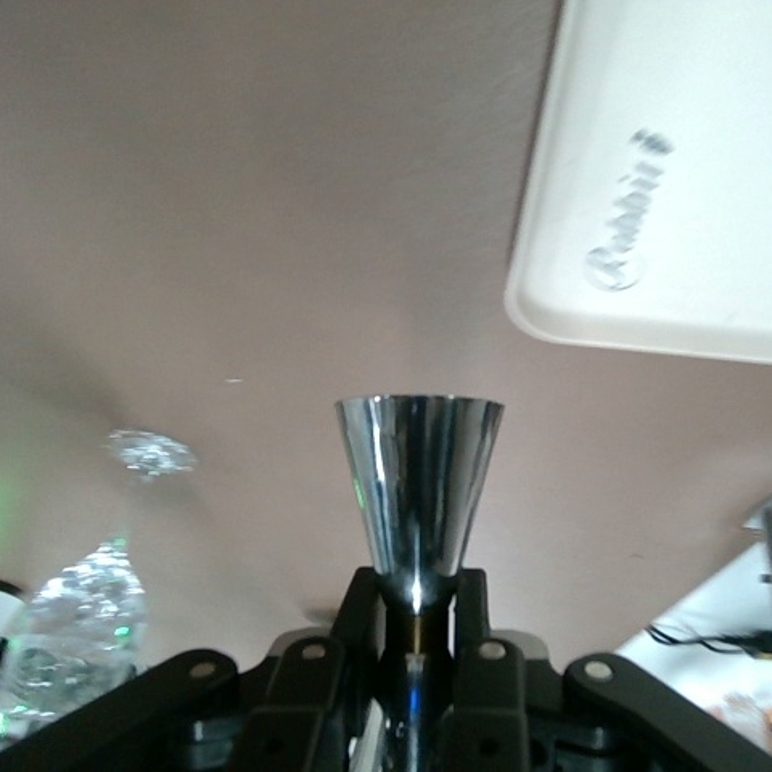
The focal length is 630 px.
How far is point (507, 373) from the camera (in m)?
0.378
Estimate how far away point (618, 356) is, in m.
0.356
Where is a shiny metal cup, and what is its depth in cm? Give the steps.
Pixel: (417, 449)
Opposite edges: (418, 396), (418, 613)
Span in pixels = 613 - 396 = 217 px
Actual span ~ 4.9 cm
Distance from the camera = focal length * actual span / span in pixels = 630 * 4.9 / 217 = 14.2 cm
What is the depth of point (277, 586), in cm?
81.4
